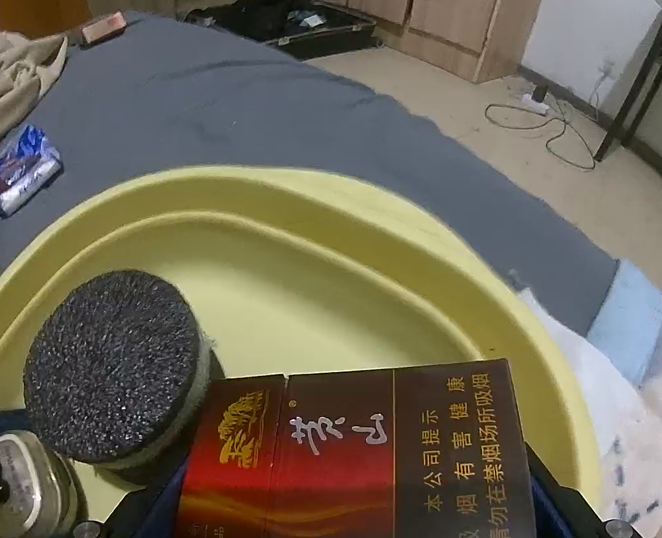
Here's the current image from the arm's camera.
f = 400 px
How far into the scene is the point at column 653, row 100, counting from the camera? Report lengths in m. Close to 1.145 m.
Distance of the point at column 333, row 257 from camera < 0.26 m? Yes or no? Yes
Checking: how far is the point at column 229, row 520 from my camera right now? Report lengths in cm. The camera is 7.9 cm from the point at column 229, row 520.
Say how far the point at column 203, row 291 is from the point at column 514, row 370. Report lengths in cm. 13.4 cm
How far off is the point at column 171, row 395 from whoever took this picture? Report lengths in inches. I'd say 4.1 in.
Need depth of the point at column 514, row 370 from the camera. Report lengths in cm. Depth: 12.7 cm.
